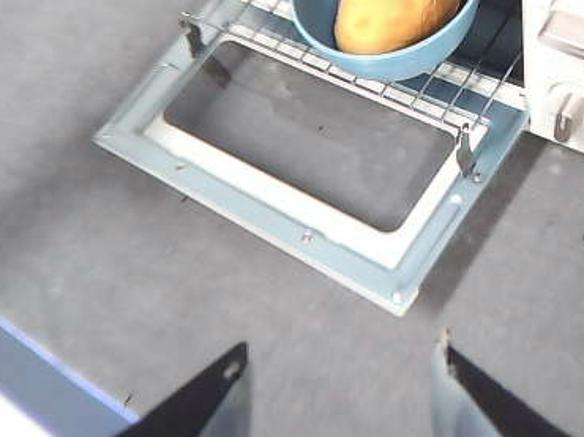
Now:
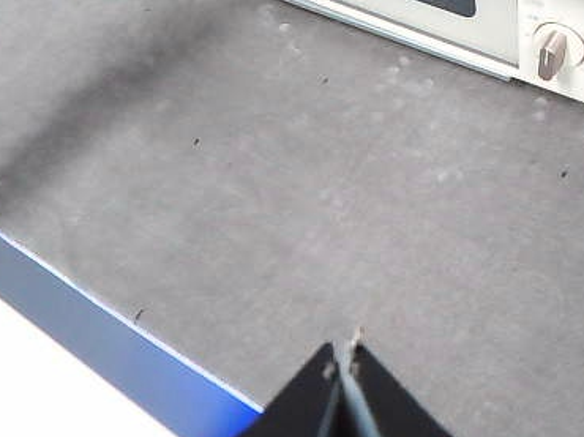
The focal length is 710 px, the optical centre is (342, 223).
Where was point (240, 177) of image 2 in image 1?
[232, 240]
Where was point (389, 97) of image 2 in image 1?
[390, 146]
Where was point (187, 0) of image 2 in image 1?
[168, 36]
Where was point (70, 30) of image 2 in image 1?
[44, 72]
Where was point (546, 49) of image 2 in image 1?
[563, 114]
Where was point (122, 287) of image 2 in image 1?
[109, 368]
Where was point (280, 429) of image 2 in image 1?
on the gripper
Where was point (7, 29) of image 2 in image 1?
out of view
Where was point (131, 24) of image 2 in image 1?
[110, 64]
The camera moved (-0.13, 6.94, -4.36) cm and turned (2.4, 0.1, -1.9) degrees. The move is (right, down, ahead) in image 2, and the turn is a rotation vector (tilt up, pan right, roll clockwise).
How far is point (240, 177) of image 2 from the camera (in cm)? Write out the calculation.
In image 1: (232, 240)
Lens distortion: small
Without the rotation = (232, 240) rotated by (-2.4, -0.1, 1.9) degrees = (230, 266)
Parallax in y = 266 − 177 = 89 px
Pixels from centre = 266 − 223 = 43 px
Depth = (focal length × move down − pixels from centre × move ahead) ÷ parallax = (710 × 6.94 − 43 × (-4.36)) ÷ 89 = (4927.4 − (-187.48)) ÷ 89 = 5114.88 ÷ 89 = 57.5 cm
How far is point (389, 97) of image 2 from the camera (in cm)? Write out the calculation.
In image 1: (390, 146)
Lens distortion: small
Without the rotation = (390, 146) rotated by (-2.4, -0.1, 1.9) degrees = (391, 178)
Parallax in y = 178 − 97 = 81 px
Pixels from centre = 178 − 223 = -45 px
Depth = (focal length × move down − pixels from centre × move ahead) ÷ parallax = (710 × 6.94 − (-45) × (-4.36)) ÷ 81 = (4927.4 − 196.2) ÷ 81 = 4731.2 ÷ 81 = 58.4 cm
